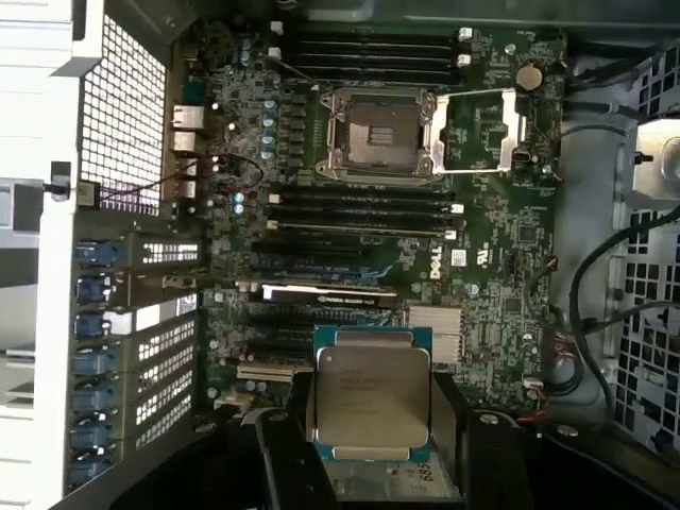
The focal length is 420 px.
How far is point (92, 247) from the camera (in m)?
0.230
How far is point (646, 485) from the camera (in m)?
0.084
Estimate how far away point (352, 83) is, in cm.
33.9
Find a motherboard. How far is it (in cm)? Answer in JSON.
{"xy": [376, 162], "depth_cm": 33.8}
